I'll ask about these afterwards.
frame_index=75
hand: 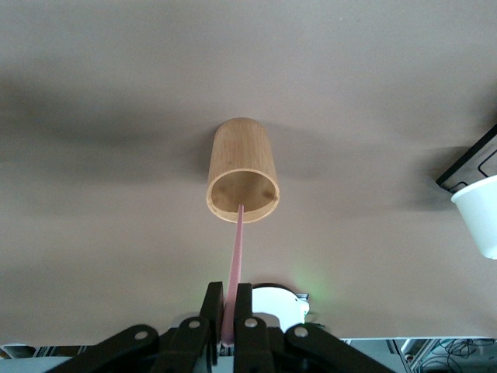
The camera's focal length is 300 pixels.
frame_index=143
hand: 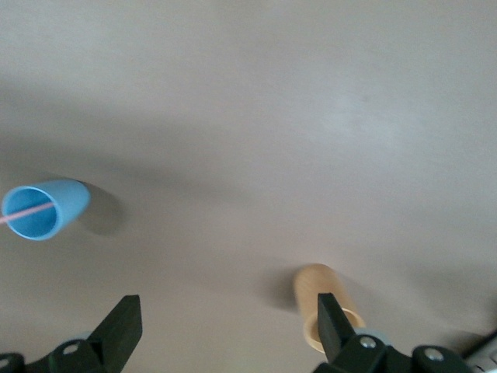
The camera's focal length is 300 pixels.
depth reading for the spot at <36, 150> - 49.6 centimetres
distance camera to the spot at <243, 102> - 47.3 centimetres
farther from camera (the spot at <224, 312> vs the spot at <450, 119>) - the spot at <224, 312>
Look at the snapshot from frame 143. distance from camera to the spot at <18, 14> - 44.7 centimetres
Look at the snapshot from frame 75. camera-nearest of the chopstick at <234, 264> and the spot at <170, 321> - the chopstick at <234, 264>
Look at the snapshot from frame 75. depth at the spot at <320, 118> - 41.5 centimetres
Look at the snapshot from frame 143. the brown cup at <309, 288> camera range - 47.4 centimetres
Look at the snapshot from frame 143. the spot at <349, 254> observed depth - 53.2 centimetres
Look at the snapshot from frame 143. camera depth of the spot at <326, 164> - 49.4 centimetres
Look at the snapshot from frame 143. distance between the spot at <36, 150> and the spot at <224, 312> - 43.2 centimetres
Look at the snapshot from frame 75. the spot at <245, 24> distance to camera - 34.3 centimetres
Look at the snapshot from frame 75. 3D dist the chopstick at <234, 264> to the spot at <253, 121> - 26.0 centimetres
